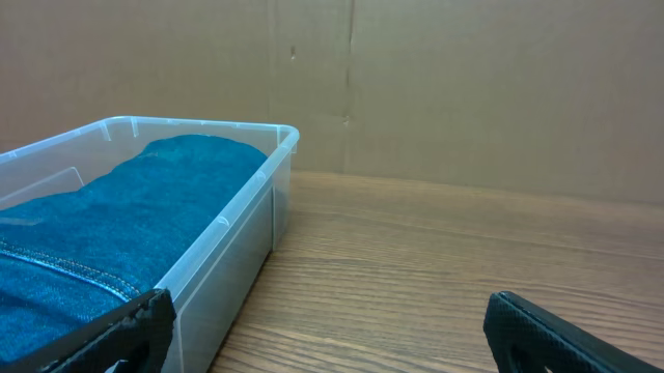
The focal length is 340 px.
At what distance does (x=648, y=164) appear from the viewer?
1.796 ft

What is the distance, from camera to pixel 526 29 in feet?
1.668

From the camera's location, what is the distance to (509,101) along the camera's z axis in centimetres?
55.1

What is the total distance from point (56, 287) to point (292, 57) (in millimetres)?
496

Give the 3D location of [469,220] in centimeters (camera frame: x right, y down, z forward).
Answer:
(20.8, 5.2, 49.8)

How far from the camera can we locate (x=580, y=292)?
0.364 metres

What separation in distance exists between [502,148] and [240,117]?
48.3 centimetres

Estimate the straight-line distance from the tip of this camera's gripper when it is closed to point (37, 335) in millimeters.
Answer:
182

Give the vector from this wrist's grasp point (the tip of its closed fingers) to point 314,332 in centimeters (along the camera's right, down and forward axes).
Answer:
(-1.3, 10.2, 21.7)

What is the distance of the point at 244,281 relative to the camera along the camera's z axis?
32.4cm

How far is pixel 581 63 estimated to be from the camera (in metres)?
0.512

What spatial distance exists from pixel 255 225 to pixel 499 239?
12.99 inches

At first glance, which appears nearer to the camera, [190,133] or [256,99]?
[190,133]

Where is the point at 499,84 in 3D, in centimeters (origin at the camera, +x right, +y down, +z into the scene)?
(27.7, -16.4, 54.4)

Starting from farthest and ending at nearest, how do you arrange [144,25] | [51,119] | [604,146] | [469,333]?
[51,119]
[144,25]
[604,146]
[469,333]

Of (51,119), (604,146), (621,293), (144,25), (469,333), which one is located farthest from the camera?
(51,119)

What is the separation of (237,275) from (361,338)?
127mm

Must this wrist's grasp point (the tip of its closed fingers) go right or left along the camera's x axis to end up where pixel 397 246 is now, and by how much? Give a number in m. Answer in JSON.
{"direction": "right", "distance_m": 0.090}

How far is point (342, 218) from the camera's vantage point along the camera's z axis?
0.497m

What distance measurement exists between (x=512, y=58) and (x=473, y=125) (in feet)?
0.384

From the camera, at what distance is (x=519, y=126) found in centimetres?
56.4

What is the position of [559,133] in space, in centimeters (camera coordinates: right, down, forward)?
(38.4, -8.7, 55.5)

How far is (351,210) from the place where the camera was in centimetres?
51.7

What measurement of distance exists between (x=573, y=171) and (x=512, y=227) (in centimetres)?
20.0

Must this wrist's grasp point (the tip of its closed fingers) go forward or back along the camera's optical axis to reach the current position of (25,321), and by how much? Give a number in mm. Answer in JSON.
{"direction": "forward", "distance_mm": 87}

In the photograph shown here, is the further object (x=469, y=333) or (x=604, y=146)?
(x=604, y=146)

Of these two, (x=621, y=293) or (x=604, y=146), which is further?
(x=604, y=146)
